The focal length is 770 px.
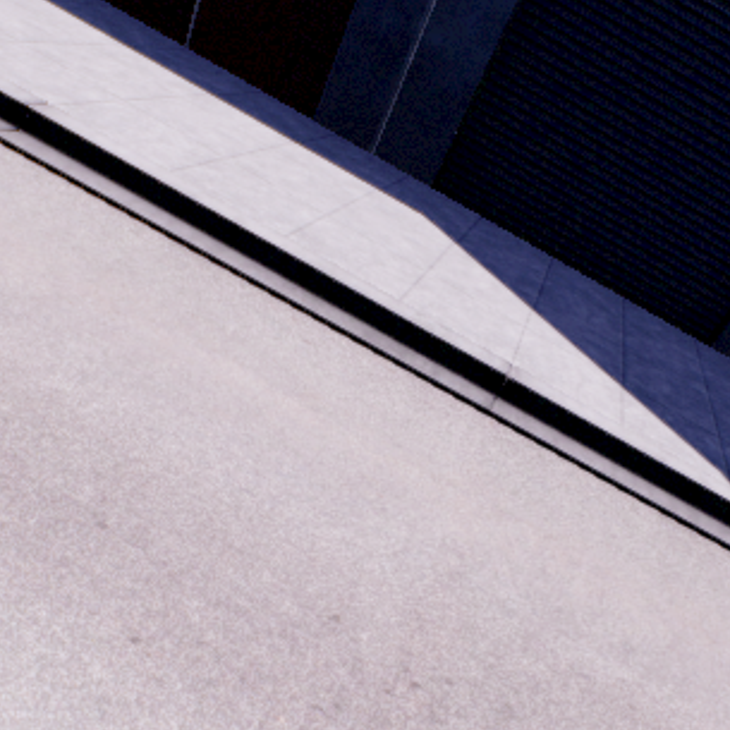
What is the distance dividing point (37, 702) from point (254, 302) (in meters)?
4.36

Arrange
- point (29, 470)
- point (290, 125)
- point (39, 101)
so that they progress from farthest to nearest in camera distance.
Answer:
point (290, 125) > point (39, 101) > point (29, 470)

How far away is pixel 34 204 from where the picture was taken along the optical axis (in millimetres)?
6730

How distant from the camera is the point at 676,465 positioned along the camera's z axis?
23.1 feet

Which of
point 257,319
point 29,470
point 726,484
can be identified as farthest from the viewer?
point 726,484

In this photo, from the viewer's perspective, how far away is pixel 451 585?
15.2ft

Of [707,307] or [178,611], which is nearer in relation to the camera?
[178,611]

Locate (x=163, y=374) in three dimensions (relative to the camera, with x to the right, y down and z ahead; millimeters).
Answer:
(-1339, 112, 5360)

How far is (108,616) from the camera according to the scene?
345 cm

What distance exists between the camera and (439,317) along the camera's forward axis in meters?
7.73

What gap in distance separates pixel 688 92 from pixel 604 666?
9.29m

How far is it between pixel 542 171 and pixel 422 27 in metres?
2.60

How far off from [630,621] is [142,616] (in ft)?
11.0

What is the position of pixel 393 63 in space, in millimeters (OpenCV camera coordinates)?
(470, -4129, 11806)

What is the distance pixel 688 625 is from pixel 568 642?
4.38 feet

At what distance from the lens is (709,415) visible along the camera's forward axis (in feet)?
29.0

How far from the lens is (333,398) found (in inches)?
238

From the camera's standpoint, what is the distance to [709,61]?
11.1 metres

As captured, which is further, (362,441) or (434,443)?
(434,443)

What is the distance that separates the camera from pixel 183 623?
3574 mm

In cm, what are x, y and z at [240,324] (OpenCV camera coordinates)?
(-98, -27, 645)

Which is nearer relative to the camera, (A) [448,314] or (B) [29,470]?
(B) [29,470]

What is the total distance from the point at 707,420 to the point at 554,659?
5250mm
